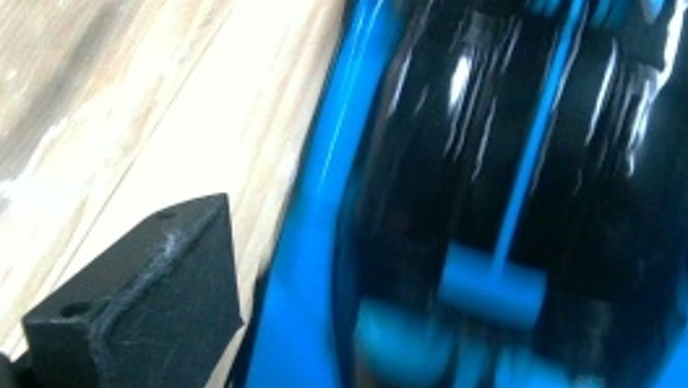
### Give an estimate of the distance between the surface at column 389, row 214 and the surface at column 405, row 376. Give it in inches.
0.9 in

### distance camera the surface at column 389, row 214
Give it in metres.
The surface at column 389, row 214 sits about 0.073 m away.

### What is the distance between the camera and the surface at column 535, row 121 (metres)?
The camera is 0.066 m from the surface at column 535, row 121.

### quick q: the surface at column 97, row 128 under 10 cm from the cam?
nope

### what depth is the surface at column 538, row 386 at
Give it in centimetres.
7.0 cm from the camera.

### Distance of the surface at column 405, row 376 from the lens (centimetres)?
Somewhere near 7.5 cm.

